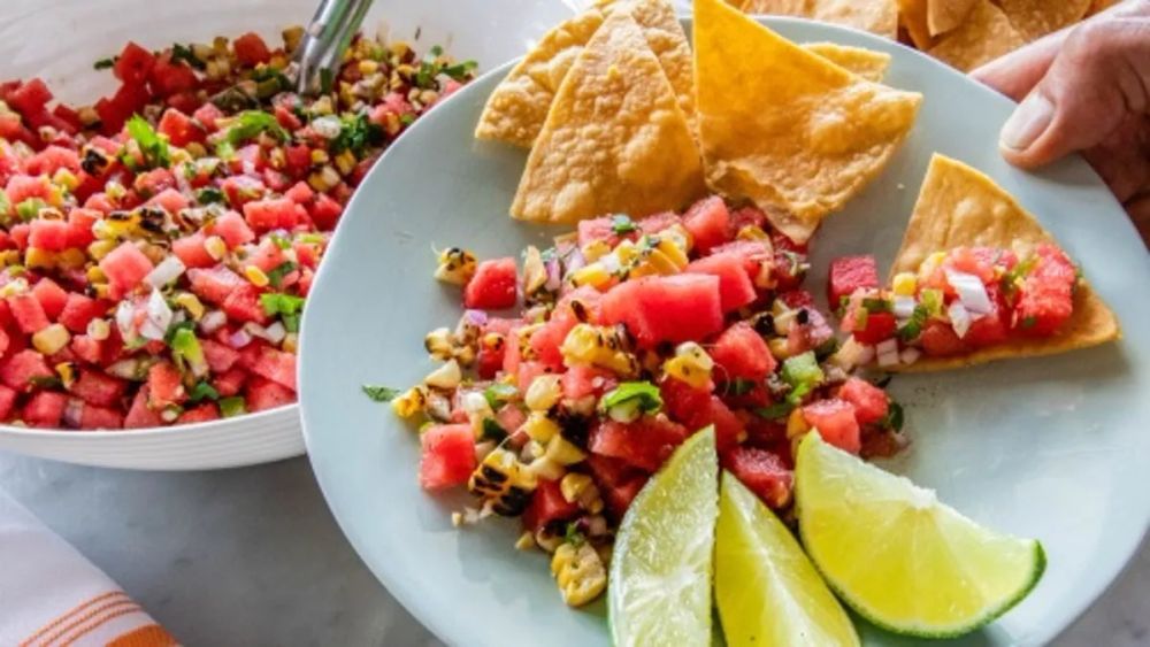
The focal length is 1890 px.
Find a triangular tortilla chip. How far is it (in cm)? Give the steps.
Position in the image: (990, 225)
Edges: (924, 179), (1073, 349)
Span in pixels = sqrt((1073 - 924)^2 + (349 - 179)^2) = 226 px
Actual span: about 6.0 cm
Depth = focal length * actual span / span in pixels = 1890 * 6.0 / 226 = 50.2 cm
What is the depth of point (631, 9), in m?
0.540
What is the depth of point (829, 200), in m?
0.509
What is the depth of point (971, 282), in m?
0.482
